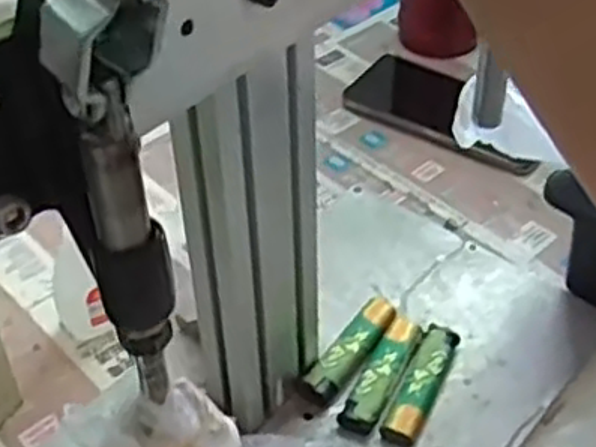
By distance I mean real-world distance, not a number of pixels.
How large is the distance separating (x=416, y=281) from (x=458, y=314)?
35 mm

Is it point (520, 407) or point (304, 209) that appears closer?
point (304, 209)

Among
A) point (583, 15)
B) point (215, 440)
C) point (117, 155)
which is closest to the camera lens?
point (583, 15)

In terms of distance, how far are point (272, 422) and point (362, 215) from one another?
17.2 cm

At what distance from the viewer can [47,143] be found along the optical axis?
0.845 feet

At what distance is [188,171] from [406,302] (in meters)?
0.22

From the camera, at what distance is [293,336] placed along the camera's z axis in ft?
1.57

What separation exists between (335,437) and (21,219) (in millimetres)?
276

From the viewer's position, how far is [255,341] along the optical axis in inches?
18.11

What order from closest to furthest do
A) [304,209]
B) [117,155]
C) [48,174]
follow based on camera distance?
[117,155] < [48,174] < [304,209]

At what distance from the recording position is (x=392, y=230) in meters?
0.60

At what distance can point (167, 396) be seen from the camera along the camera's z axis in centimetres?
31.3

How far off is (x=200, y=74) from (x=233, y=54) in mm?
17

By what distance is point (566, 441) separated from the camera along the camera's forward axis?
49.3 cm

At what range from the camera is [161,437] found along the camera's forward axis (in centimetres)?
31.6

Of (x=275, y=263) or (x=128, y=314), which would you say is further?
(x=275, y=263)

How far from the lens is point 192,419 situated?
32.1 cm

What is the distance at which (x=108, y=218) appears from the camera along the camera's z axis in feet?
0.83

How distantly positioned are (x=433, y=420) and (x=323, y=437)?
0.205 feet

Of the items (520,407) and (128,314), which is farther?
(520,407)

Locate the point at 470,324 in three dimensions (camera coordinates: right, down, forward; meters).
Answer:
(0.106, 0.062, 0.545)

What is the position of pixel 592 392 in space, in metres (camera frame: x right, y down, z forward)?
(0.170, 0.098, 0.513)

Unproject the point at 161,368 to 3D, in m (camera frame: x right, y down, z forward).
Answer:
(-0.046, 0.049, 0.305)
